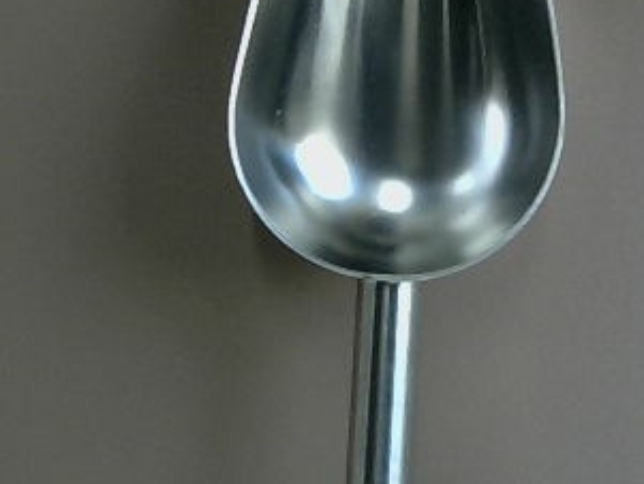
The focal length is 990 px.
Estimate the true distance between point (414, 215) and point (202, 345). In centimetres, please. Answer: 9.3cm
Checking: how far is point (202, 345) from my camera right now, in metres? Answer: 0.345m
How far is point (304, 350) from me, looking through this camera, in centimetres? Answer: 33.9cm
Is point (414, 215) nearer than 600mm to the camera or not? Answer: Yes
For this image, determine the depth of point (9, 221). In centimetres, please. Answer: 35.0cm
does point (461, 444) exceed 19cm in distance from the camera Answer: Yes
